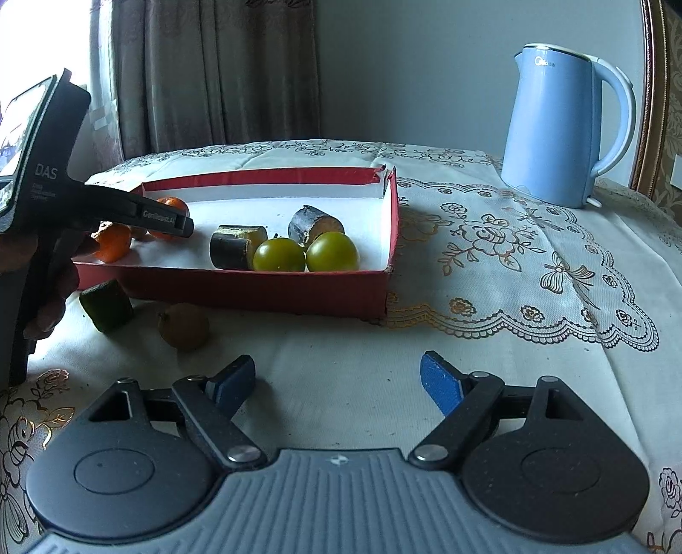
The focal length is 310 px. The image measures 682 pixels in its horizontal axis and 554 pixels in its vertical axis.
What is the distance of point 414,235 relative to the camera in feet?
0.903

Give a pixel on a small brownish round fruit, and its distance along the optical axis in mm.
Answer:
[183, 326], 160 mm

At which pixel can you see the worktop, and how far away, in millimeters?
(489,272), 227 millimeters

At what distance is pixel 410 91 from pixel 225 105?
2.120 ft

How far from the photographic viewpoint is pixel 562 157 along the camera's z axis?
324 millimetres

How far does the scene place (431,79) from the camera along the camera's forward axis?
0.918 m

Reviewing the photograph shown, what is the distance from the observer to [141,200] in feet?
0.523

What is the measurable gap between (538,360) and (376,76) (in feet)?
3.912

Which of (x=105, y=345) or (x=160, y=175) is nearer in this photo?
(x=105, y=345)

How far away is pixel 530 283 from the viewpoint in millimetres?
215

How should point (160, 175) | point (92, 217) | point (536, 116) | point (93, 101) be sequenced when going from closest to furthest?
point (92, 217) → point (536, 116) → point (160, 175) → point (93, 101)

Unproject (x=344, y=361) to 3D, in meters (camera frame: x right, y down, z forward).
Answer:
(0.003, 0.041, 0.165)

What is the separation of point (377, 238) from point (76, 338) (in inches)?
9.97

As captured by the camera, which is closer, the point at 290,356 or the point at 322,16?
the point at 290,356

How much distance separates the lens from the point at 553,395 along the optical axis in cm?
7.4

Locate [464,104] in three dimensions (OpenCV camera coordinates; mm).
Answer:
(433, -615, 909)

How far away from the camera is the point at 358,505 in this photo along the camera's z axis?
4.4cm

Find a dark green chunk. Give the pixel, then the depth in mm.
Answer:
[106, 305], 173 mm

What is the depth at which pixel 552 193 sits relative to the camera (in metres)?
0.352

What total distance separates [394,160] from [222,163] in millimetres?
292

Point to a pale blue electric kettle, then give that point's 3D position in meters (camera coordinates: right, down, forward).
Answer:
(554, 127), at (0.286, -0.207, 0.313)
